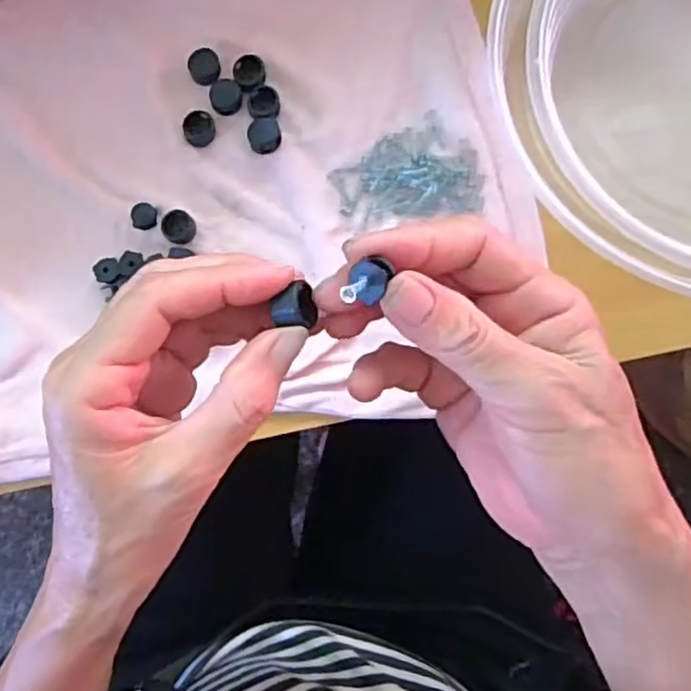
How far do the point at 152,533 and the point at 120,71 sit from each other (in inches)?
10.11

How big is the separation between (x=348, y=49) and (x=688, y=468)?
2.675 ft

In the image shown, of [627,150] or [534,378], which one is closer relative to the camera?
[534,378]

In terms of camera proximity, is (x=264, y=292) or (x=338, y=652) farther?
(x=338, y=652)

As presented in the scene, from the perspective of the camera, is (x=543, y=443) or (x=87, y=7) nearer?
(x=543, y=443)

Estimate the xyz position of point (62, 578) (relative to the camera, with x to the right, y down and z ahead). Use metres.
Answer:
(-0.100, 0.081, 0.215)

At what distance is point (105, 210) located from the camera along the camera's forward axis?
1.095 ft

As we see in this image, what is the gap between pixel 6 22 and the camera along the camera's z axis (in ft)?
1.083

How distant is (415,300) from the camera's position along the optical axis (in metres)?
0.214

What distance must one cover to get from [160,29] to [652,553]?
0.325m

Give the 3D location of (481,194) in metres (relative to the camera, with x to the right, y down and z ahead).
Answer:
(0.063, -0.077, 0.348)

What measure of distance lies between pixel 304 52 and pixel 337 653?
1.088ft

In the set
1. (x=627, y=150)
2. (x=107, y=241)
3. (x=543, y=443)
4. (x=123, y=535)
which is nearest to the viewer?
(x=123, y=535)

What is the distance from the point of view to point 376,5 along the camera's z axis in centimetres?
34.9

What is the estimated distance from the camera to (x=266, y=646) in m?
0.386

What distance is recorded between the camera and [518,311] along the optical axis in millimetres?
237

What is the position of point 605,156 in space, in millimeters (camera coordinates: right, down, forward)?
(125, -98, 365)

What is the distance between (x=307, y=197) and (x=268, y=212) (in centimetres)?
2.1

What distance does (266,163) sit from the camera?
0.340m

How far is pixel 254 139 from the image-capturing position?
0.336m

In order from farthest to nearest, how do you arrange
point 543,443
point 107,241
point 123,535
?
point 107,241, point 543,443, point 123,535

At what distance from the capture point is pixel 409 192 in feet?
1.116

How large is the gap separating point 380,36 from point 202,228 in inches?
5.44
